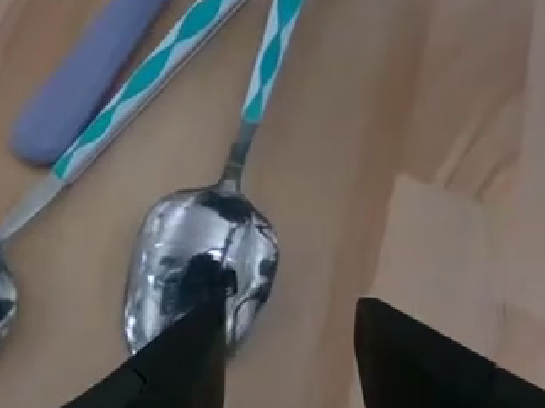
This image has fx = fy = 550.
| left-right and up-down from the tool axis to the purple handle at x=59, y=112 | Left by 7 centimetres; up by 3 centimetres |
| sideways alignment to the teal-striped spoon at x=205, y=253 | Left by 2 centimetres |
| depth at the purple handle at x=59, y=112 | 17 centimetres |
